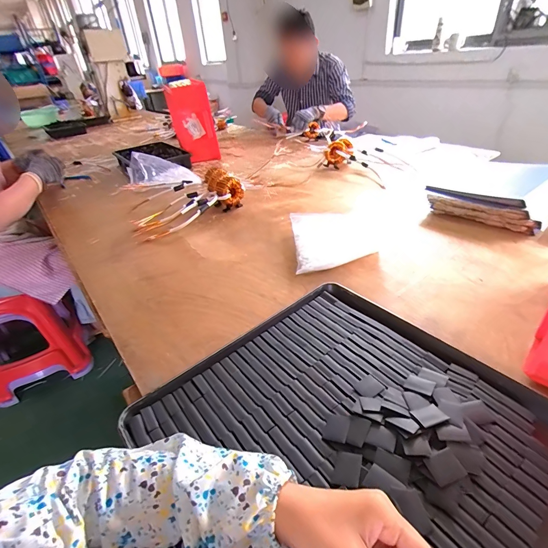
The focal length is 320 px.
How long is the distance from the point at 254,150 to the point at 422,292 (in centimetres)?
115.1

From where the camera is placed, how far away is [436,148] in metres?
1.439

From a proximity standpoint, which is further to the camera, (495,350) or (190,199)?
(190,199)

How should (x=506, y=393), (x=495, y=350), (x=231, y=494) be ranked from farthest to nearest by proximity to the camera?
(x=495, y=350)
(x=506, y=393)
(x=231, y=494)

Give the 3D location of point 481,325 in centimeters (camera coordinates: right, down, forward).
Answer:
(32.6, 8.2, 50.3)

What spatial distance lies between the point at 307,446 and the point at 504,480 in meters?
0.193

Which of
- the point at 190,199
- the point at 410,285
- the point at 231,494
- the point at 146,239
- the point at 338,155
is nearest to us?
the point at 231,494

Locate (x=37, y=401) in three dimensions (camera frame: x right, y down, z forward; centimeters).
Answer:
(-95.3, 51.4, 128.9)

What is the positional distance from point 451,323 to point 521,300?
14.4 centimetres

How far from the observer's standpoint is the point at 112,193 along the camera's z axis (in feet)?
3.586

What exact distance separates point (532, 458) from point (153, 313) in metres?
0.558

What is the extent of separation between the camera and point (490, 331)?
494 millimetres

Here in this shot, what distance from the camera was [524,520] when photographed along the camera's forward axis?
0.940 ft

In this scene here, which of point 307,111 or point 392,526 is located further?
point 307,111

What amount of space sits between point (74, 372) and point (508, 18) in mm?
3171

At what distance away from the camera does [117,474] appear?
0.285 m

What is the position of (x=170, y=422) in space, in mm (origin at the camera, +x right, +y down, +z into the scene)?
(-128, 182, 392)

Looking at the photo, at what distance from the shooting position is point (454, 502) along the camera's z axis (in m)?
0.298

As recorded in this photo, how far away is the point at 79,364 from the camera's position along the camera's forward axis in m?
1.340

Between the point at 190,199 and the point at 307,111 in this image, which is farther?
the point at 307,111

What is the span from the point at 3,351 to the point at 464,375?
1714 millimetres

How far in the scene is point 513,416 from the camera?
365 millimetres

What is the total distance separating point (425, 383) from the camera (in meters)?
0.400
